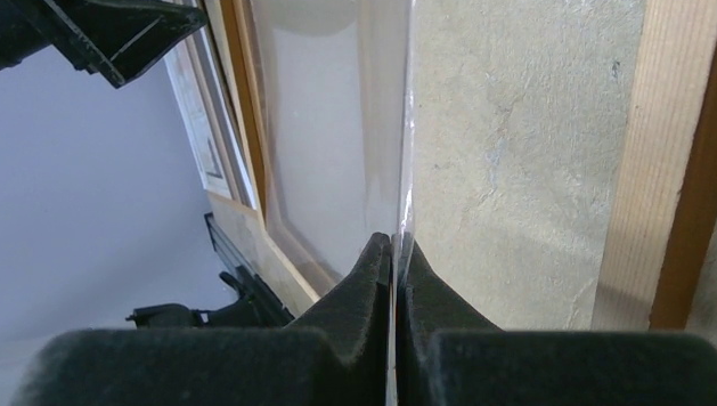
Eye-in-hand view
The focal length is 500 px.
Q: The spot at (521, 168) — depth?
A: roughly 16.0 cm
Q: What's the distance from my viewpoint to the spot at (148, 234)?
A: roughly 82.1 cm
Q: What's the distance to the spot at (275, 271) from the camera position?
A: roughly 54.0 cm
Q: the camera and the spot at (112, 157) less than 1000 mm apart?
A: yep
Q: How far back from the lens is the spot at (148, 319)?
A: roughly 56.5 cm
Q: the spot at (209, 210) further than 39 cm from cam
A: yep
